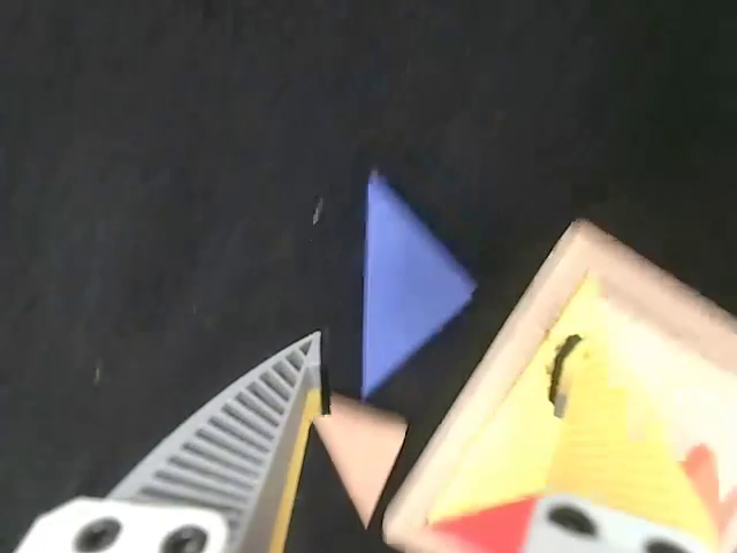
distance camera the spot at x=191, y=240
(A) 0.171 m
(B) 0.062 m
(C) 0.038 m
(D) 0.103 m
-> (A) 0.171 m
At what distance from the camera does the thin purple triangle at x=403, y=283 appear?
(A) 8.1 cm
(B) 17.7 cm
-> (B) 17.7 cm
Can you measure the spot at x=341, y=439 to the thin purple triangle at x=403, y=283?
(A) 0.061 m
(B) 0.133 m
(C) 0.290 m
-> (A) 0.061 m
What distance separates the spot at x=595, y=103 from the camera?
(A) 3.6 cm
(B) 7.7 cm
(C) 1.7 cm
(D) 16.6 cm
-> (D) 16.6 cm
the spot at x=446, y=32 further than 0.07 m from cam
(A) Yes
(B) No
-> (A) Yes
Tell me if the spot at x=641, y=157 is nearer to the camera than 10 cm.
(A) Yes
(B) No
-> (B) No
